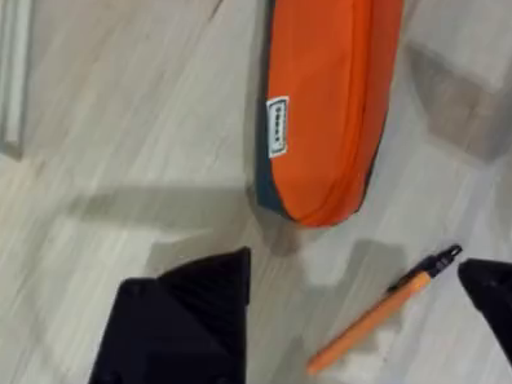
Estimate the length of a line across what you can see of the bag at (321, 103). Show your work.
Actual span ≈ 8.1 cm
Endpoints: (262, 98), (387, 110)
Span in pixels = √((387 - 262)² + (110 - 98)²) = 126 px
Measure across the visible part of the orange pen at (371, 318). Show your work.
Actual span ≈ 14.5 cm
Endpoints: (311, 373), (454, 244)
Span in pixels = √((454 - 311)² + (373 - 244)²) = 193 px
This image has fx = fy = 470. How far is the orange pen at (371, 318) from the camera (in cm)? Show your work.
Depth = focal length · actual span / span in pixels = 470 · 14.5 / 193 = 35.3 cm
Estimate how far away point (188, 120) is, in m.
0.34
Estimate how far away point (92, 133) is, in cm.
33.5
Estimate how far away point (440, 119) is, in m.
0.36
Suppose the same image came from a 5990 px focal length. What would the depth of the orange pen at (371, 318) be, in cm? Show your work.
Depth = focal length · actual span / span in pixels = 5990 · 14.5 / 193 = 450.0 cm
